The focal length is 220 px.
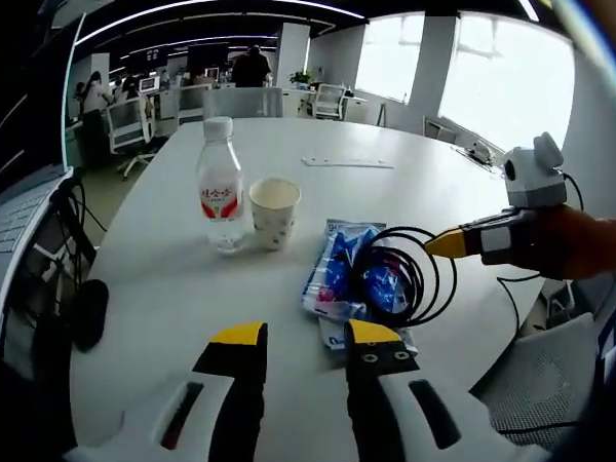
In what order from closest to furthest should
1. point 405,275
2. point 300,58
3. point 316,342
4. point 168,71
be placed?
point 316,342 → point 405,275 → point 168,71 → point 300,58

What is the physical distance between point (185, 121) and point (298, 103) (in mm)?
1688

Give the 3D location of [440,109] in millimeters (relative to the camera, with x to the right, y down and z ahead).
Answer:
(1766, -1602, 2139)

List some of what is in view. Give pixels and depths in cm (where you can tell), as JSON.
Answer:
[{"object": "upright water bottle", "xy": [221, 187]}, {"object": "table", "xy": [165, 292], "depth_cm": 22.0}, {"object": "thin white strip", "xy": [346, 162], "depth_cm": 59.4}, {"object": "paper cup", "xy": [273, 212], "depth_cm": 24.8}, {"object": "blue packets", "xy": [342, 275], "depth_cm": 25.4}, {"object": "cable", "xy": [413, 275]}]

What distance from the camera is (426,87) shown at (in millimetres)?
2204

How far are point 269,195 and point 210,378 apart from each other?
0.865 ft

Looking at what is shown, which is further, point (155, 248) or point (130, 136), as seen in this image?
point (130, 136)

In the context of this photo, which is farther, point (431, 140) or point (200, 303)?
point (431, 140)

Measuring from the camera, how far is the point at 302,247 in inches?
12.33

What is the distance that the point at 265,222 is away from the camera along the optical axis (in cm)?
26.2

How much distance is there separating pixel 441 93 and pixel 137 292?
3.28 m

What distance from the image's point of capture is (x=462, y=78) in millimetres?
1702

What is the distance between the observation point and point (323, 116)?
9.797ft

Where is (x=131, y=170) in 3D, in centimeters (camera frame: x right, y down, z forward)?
(-210.7, -71.2, 188.6)

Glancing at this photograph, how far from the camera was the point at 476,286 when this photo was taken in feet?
0.93

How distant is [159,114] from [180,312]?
5.08m

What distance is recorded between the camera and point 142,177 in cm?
42.3

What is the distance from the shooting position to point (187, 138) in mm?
658
